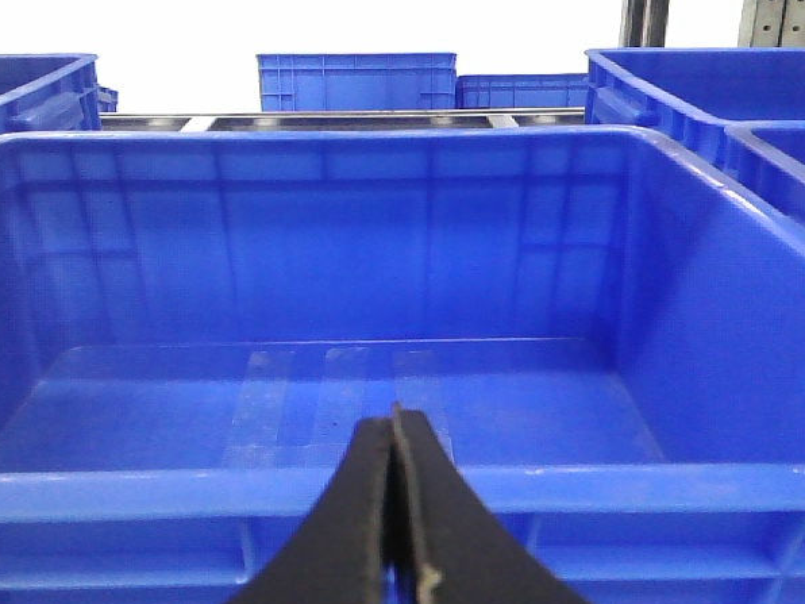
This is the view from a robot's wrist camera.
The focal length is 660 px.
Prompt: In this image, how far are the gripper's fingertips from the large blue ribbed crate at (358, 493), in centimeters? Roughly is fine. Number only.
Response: 3

